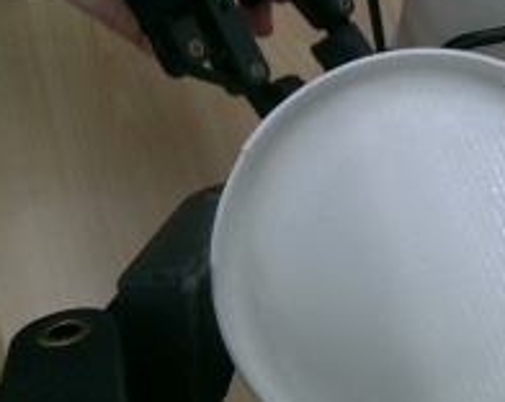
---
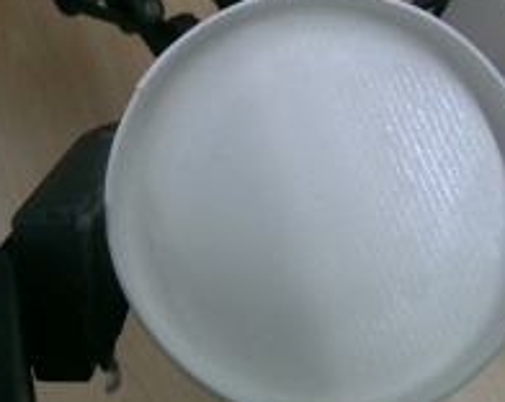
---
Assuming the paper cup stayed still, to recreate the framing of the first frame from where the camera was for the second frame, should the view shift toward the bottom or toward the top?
Toward the top.
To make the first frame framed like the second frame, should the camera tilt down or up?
Down.
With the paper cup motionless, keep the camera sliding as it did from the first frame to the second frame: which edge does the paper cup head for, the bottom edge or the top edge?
The top edge.
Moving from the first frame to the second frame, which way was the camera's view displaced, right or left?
Right.
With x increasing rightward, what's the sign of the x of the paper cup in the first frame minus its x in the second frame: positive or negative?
Positive.
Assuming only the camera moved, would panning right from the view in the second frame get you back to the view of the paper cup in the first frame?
No.
